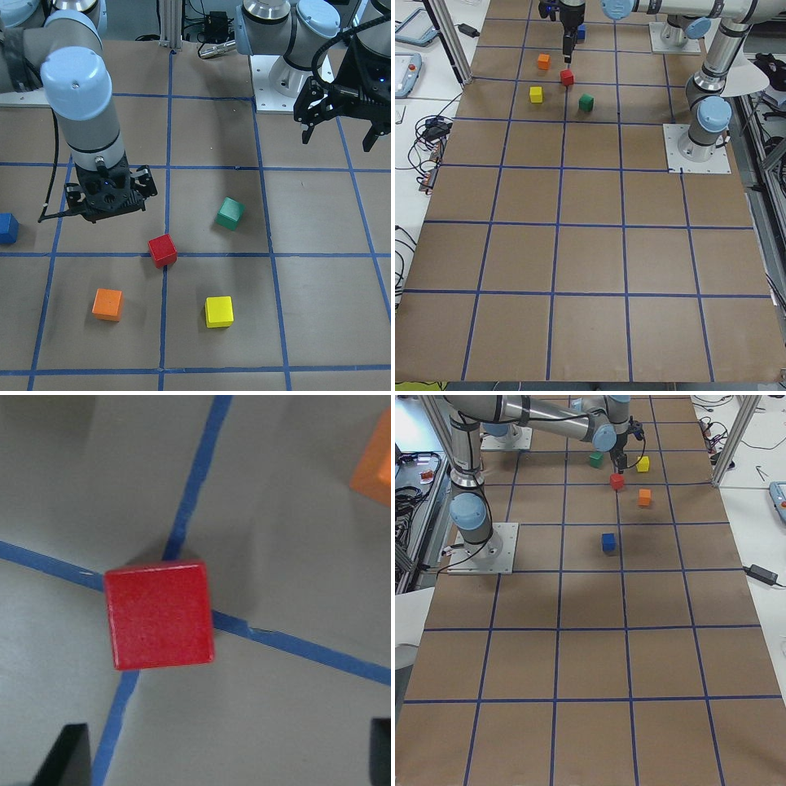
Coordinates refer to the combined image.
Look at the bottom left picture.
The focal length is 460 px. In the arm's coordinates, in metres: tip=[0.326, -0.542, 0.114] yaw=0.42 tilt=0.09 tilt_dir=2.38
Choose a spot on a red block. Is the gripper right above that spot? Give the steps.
Red block: pixel (159, 614)
Spot straight below the gripper: (220, 662)
Offset right in the picture ≈ -0.031 m
Offset up in the picture ≈ 0.034 m
Picture right, in the arm's axes = (cos(yaw), sin(yaw)) = (cos(0.42), sin(0.42)) = (0.913, 0.408)
Picture up, in the arm's axes = (-sin(yaw), cos(yaw)) = (-0.408, 0.913)
Move = offset right × picture right + offset up × picture up = -0.031 × (0.913, 0.408) + 0.034 × (-0.408, 0.913) = (-0.042, 0.018) m
Goal = tip + move = (0.326, -0.542) + (-0.042, 0.018) = (0.284, -0.524) m
Distance to move = √((-0.042)² + 0.018²) = 0.046 m
Lined up (within 0.02 m)? 0.046 ≥ 0.02, so no
